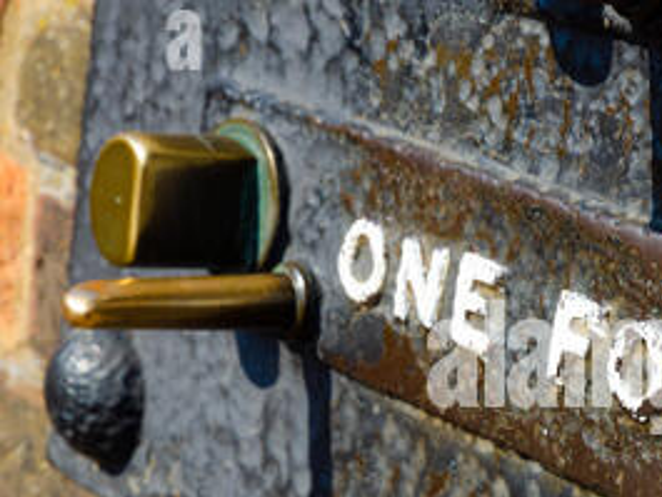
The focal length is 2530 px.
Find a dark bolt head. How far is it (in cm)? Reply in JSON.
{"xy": [98, 398], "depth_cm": 85.6}
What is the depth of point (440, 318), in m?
0.727
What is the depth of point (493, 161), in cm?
71.1
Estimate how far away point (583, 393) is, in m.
0.684
